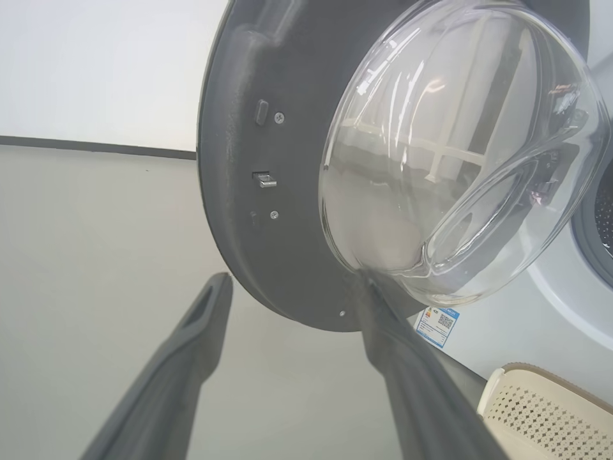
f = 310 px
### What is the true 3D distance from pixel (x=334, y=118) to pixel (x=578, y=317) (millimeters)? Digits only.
545

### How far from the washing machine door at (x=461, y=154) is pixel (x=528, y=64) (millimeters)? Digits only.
90

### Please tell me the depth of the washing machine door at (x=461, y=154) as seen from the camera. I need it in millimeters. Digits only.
253

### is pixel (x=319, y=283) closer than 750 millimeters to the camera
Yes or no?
Yes.

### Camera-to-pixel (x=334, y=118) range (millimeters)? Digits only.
244

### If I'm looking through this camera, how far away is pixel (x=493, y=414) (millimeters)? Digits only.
565

